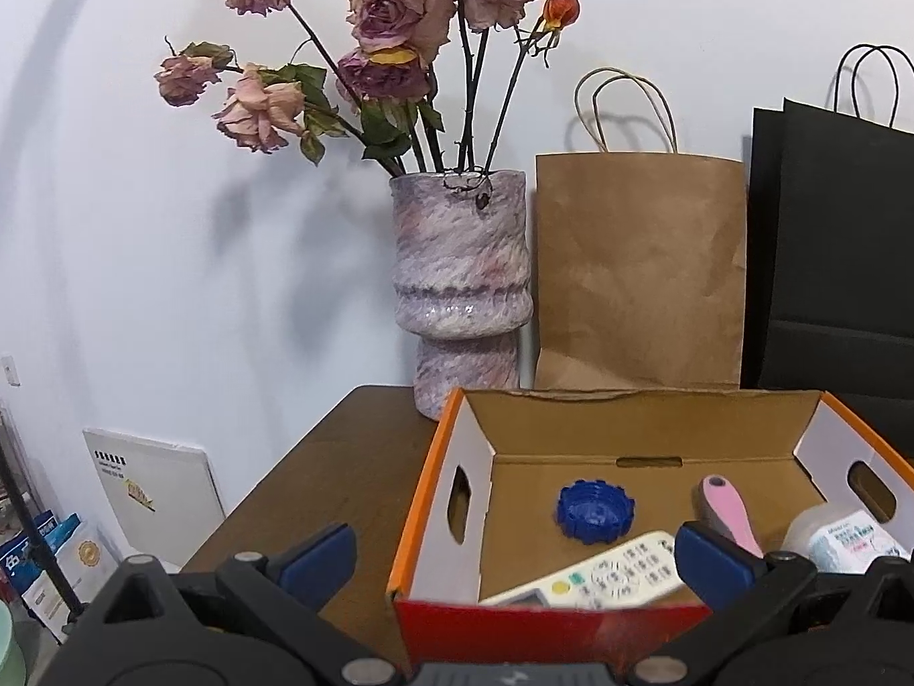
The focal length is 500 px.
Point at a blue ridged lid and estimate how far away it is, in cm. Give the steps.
Pixel: (592, 510)
Edges: (556, 512), (634, 512)
Size in the image = 634 − 556 = 78 px
Physical size ≈ 5.4 cm
Depth = focal length × physical size / size in the image = 500 × 5.4 / 78 = 34.6 cm
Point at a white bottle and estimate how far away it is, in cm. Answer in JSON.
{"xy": [837, 537], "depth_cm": 25.7}
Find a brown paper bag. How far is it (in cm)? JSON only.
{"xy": [640, 235], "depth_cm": 44.2}
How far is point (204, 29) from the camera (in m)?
0.44
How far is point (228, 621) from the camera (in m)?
0.08
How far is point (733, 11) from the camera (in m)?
0.37
